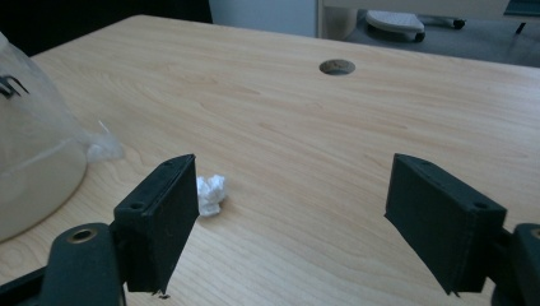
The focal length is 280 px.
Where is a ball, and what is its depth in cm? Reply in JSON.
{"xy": [212, 193], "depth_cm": 22.1}
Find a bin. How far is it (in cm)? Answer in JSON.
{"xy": [31, 158], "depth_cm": 20.8}
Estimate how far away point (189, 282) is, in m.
0.189
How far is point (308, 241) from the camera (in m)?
0.203
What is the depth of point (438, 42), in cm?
168.1
